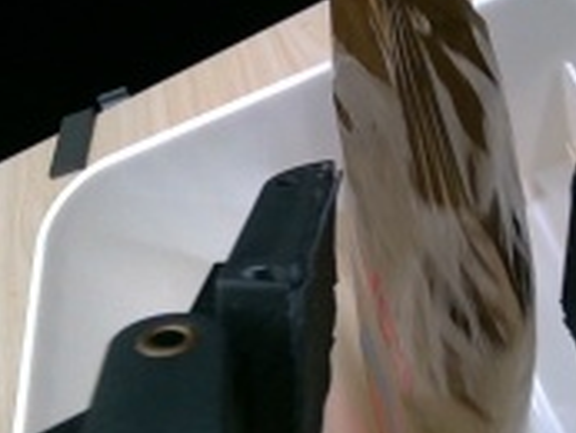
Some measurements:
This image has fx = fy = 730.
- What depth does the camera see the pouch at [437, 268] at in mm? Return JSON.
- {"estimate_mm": 107}
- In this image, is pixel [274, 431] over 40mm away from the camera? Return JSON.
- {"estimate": true}
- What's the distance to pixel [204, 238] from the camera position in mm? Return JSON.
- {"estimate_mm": 270}
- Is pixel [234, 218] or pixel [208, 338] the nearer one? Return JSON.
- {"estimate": "pixel [208, 338]"}
